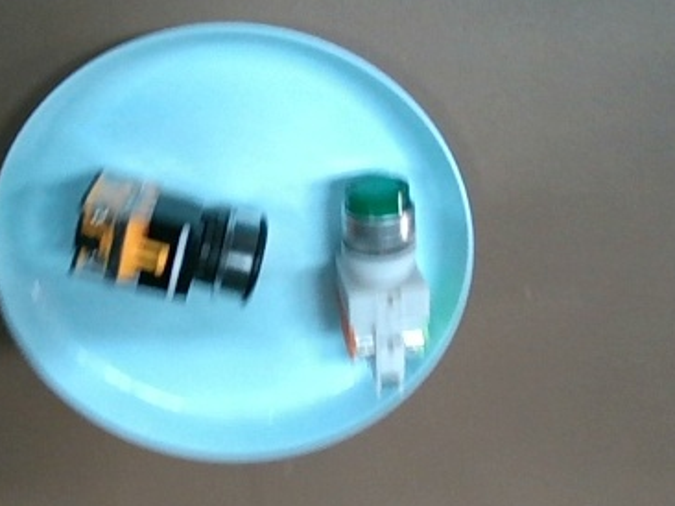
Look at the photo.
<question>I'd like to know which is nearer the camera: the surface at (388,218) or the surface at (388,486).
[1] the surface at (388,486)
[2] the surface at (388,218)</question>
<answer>[2] the surface at (388,218)</answer>
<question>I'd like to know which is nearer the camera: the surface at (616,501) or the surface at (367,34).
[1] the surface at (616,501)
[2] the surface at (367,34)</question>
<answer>[2] the surface at (367,34)</answer>
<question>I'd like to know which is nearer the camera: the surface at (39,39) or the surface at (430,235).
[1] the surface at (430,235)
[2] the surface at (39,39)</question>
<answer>[2] the surface at (39,39)</answer>
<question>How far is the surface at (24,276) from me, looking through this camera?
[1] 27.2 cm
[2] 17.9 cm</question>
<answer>[1] 27.2 cm</answer>
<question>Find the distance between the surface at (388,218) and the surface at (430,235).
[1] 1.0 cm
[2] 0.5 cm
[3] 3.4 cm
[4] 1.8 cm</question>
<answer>[3] 3.4 cm</answer>
